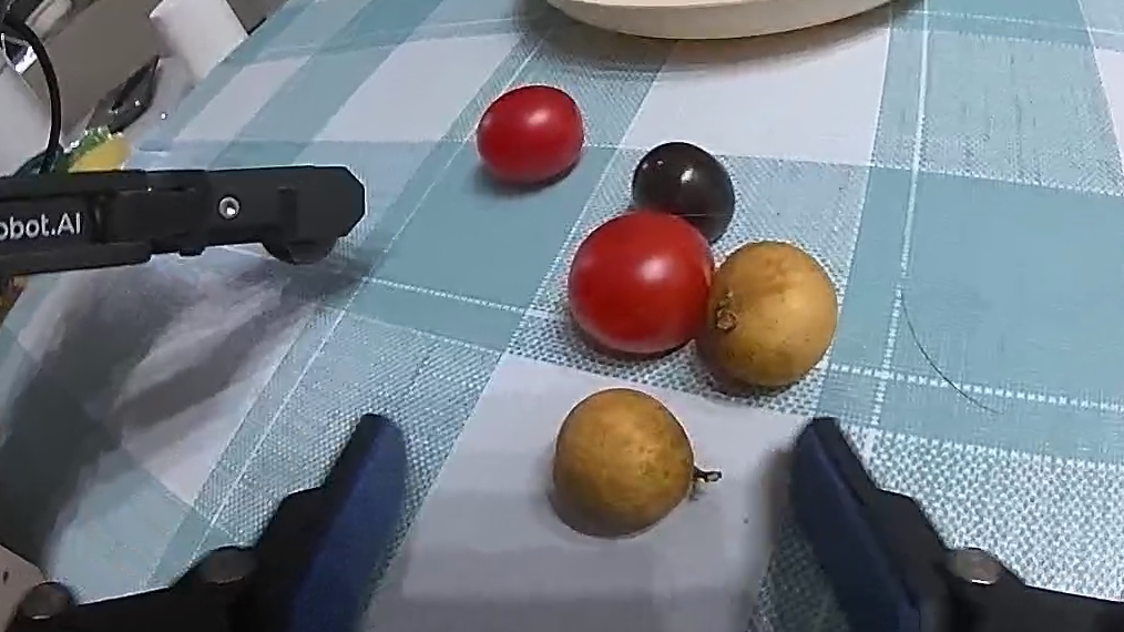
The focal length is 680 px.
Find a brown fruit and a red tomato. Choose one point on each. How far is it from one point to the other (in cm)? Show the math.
Brown fruit: at (623, 461), depth ≈ 11.5 cm
Red tomato: at (641, 283), depth ≈ 13.6 cm
Difference in the image plane ≈ 3.1 cm
Depth difference = 13.6 - 11.5 = 2.1 cm
Total distance = √(difference in the image plane² + depth difference²) = √(3.1² + 2.1²) = 3.7 cm
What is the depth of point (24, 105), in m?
0.618
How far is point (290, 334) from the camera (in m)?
0.198
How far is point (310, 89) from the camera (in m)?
0.322
